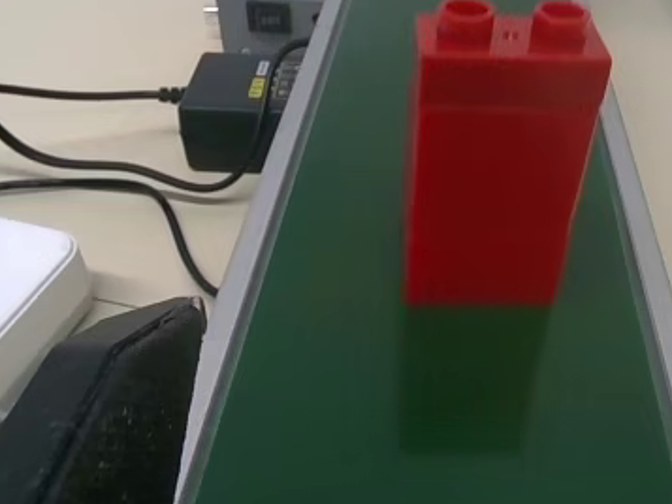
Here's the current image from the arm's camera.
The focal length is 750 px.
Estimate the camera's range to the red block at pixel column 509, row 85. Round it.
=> 0.12 m
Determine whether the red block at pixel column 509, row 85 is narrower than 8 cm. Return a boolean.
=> True
